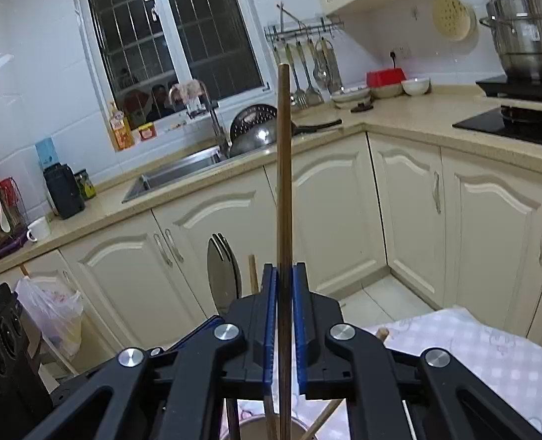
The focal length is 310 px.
From the camera's viewpoint, the closer of point <36, 167> and point <131, 374> is point <131, 374>.
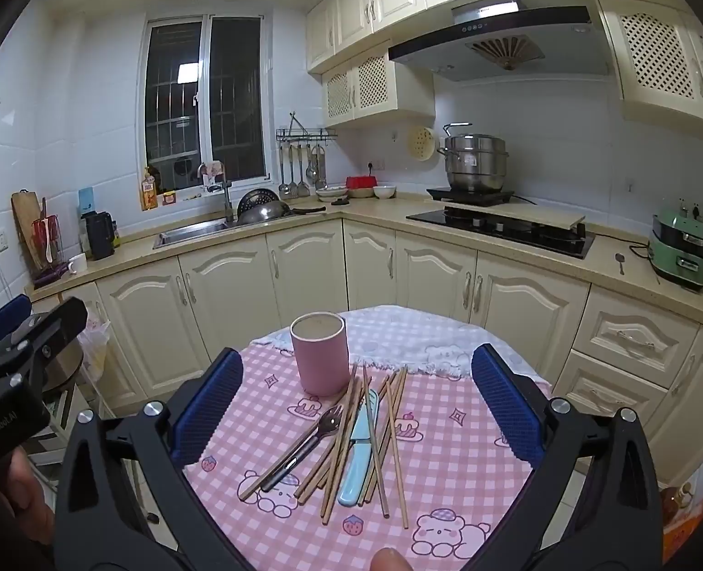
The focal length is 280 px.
From the camera's viewpoint, the closer of point <558, 68> and point <268, 99> is point <558, 68>.
